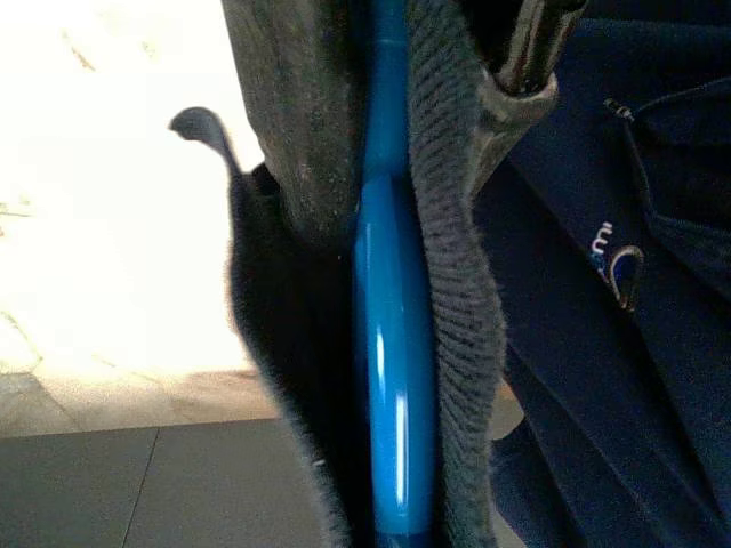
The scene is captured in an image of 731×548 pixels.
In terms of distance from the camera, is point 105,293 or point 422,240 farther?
point 105,293

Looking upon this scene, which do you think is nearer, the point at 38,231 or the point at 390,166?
the point at 390,166

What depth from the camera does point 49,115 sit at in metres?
0.692

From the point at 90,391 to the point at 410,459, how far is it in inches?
46.29

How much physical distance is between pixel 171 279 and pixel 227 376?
278mm

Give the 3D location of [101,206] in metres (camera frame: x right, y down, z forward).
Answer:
(-0.467, -0.128, 0.790)

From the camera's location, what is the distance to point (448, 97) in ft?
0.192

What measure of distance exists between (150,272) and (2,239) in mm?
250

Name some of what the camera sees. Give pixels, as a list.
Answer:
- blue hanger (392, 343)

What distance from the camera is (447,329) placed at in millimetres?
65

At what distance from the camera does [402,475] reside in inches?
2.66

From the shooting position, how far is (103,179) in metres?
0.763

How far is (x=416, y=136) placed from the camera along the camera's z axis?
0.211 feet

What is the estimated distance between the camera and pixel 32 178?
747 millimetres

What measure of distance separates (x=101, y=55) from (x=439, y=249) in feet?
2.578

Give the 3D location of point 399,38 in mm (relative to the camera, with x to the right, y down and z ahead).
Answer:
(4, -33, 62)

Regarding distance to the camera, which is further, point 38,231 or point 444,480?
point 38,231

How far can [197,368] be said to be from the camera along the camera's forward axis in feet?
3.351
